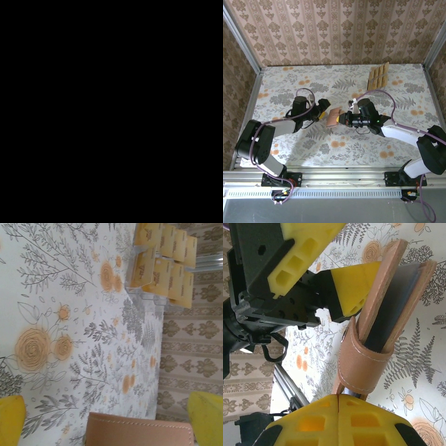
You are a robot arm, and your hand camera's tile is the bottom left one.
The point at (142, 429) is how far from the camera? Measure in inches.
4 inches
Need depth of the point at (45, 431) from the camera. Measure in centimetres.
19 centimetres
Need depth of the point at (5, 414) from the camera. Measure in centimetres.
7 centimetres
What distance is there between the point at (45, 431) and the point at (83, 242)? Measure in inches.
9 inches
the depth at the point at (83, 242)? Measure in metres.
0.23 metres
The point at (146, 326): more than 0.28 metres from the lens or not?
yes
